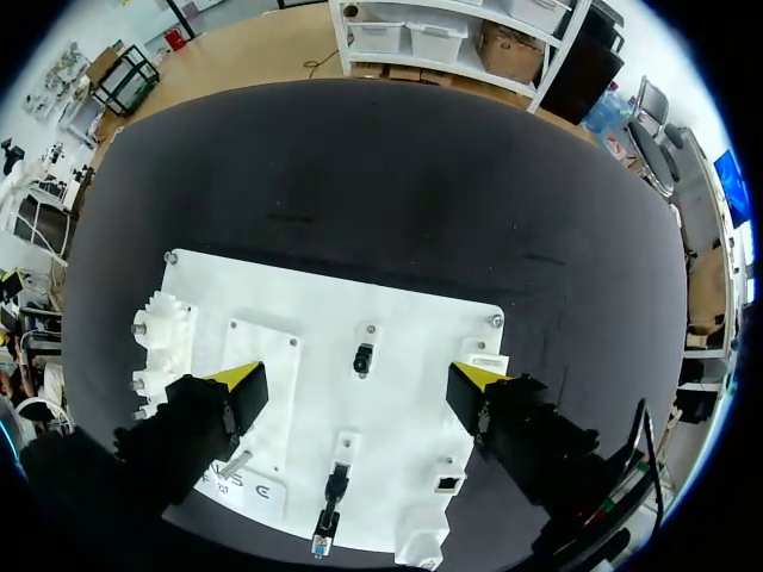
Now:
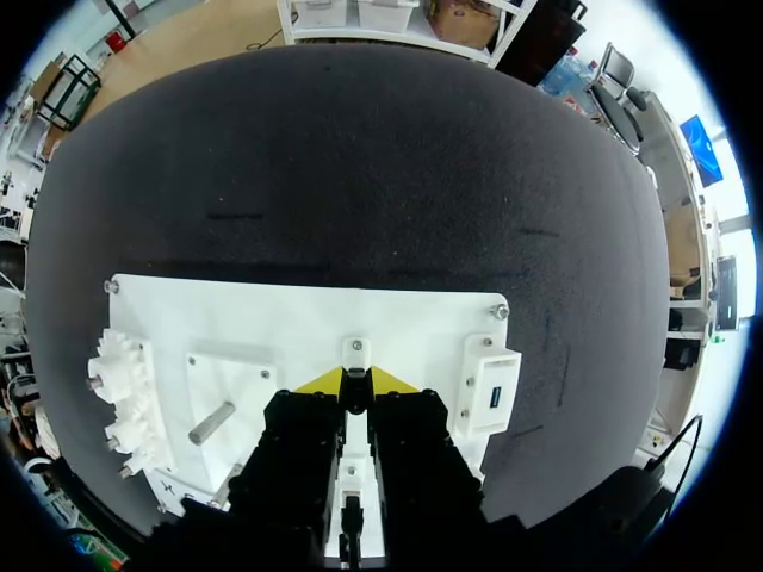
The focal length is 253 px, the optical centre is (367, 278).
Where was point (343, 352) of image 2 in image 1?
[359, 333]
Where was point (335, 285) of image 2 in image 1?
[362, 281]
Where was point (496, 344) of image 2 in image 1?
[489, 349]
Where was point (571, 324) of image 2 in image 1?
[570, 347]
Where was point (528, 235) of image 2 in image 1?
[533, 260]
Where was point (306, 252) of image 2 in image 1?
[343, 252]
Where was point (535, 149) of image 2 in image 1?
[551, 184]
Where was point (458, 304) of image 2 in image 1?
[460, 309]
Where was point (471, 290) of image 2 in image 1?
[474, 300]
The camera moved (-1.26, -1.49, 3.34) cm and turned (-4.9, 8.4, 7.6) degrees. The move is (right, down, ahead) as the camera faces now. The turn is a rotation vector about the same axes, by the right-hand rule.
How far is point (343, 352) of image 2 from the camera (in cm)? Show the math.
Same point in image 1: (359, 333)
Lens distortion: small
Without the rotation = (359, 333) rotated by (4.9, -8.4, -7.6) degrees = (328, 314)
Disparity in y = 314 - 352 = -38 px
Pixels from centre = 314 - 278 = 36 px
Depth = (focal length * move down - pixels from centre * move ahead) / disparity = (253 * (-1.49) - 36 * 3.34) / (-38) = (-376.97 - 120.24) / (-38) = -497.21 / (-38) = 13.1 cm
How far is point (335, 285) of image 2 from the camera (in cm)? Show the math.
Same point in image 1: (362, 281)
Lens distortion: small
Without the rotation = (362, 281) rotated by (4.9, -8.4, -7.6) degrees = (324, 262)
Disparity in y = 262 - 285 = -23 px
Pixels from centre = 262 - 278 = -16 px
Depth = (focal length * move down - pixels from centre * move ahead) / disparity = (253 * (-1.49) - (-16) * 3.34) / (-23) = (-376.97 - (-53.44)) / (-23) = -323.53 / (-23) = 14.1 cm
